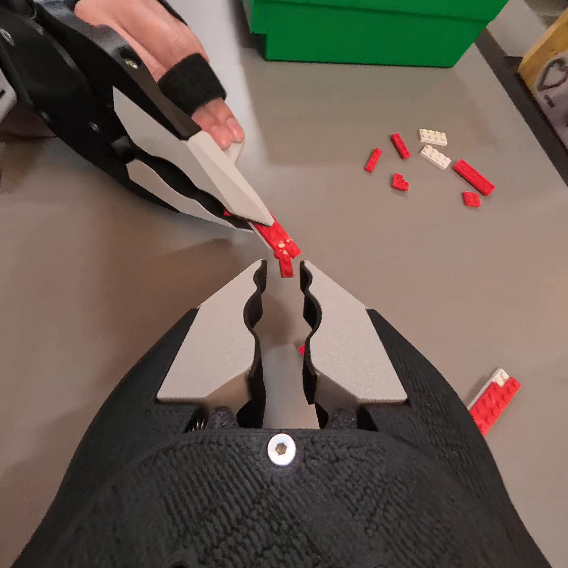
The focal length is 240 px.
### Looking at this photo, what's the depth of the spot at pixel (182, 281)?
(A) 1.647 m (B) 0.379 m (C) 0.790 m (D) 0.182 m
D

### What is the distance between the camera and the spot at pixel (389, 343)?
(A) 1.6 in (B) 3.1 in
B

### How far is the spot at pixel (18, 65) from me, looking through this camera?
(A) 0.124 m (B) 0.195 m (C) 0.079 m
A

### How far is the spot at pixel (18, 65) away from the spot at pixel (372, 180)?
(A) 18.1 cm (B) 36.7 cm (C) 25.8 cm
C

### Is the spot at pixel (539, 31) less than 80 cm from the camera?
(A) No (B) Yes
B

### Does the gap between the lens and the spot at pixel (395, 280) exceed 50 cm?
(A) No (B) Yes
A

